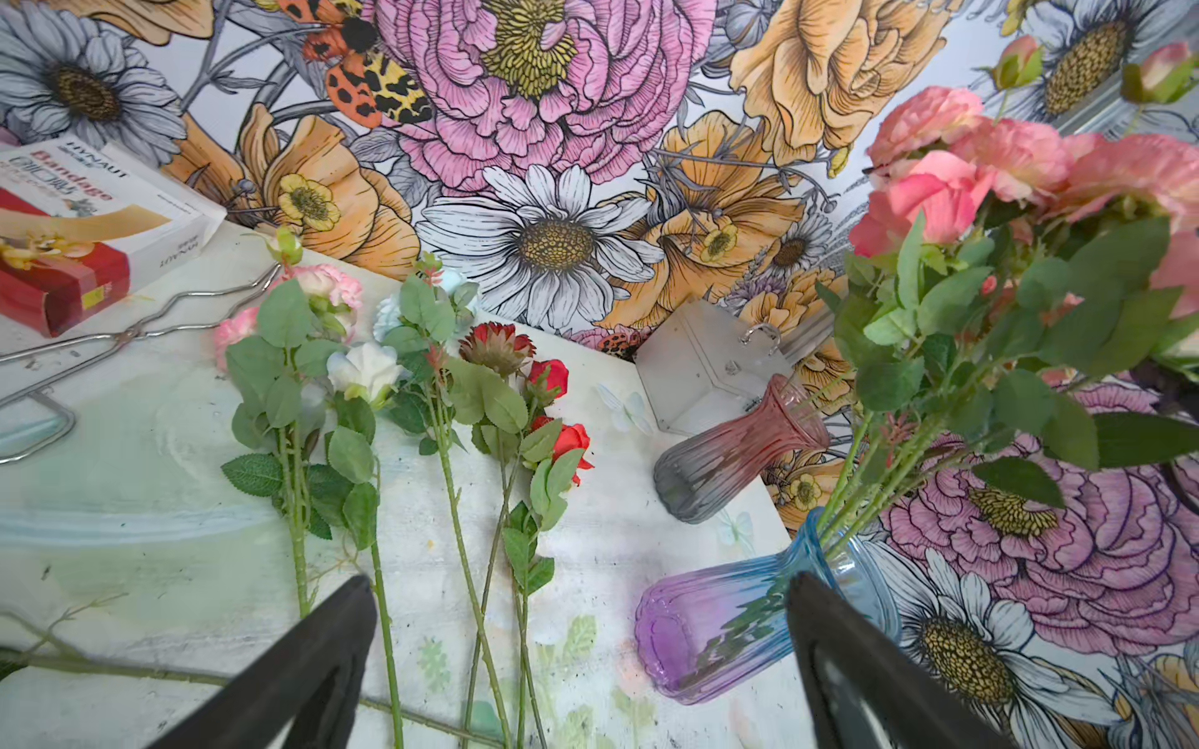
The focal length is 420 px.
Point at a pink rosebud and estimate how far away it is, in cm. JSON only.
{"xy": [239, 326], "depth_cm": 32.7}
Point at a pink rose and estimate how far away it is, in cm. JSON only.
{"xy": [943, 188], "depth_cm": 27.7}
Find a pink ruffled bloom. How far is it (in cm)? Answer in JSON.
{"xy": [551, 87], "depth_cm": 43.2}
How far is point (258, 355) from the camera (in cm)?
32.8
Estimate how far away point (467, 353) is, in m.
0.51
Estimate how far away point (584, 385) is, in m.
0.65
